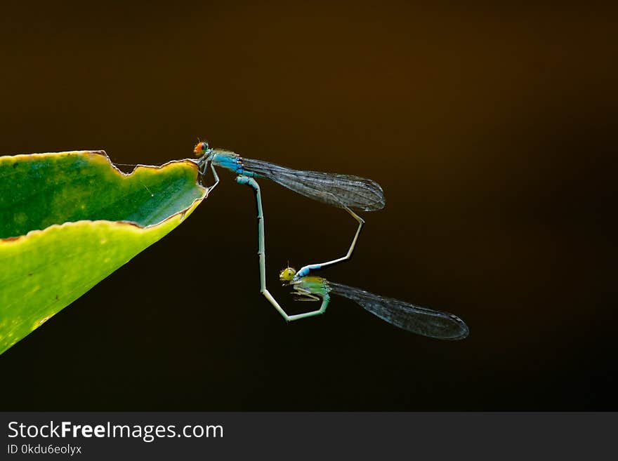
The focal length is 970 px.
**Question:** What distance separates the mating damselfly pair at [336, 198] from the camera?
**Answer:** approximately 10.7 cm

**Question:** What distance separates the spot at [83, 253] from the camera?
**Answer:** approximately 6.1 cm

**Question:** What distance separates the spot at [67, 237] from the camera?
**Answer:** approximately 5.9 cm

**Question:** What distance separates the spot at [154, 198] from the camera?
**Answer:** approximately 6.9 cm

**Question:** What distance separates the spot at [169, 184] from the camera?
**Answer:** approximately 7.2 cm

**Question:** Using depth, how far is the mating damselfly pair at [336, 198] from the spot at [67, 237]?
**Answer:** approximately 5.1 cm

